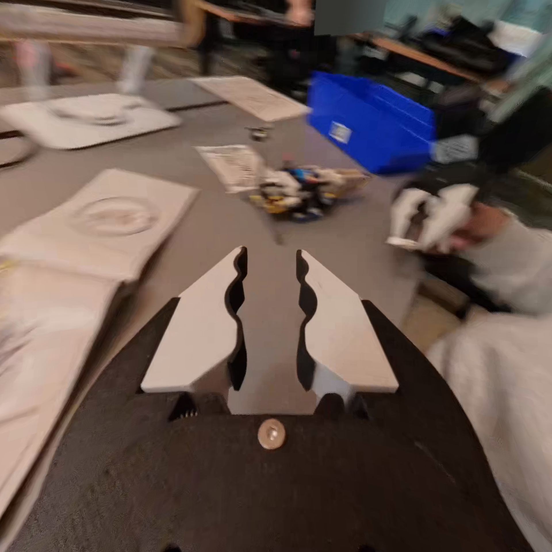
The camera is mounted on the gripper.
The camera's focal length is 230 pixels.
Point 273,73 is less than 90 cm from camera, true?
no
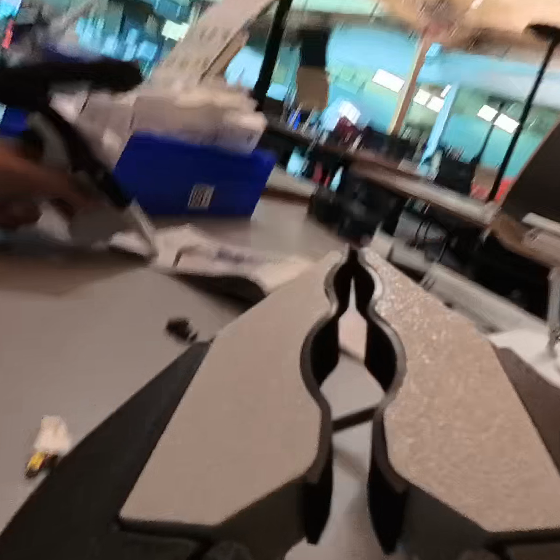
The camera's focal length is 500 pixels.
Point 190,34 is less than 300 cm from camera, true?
yes
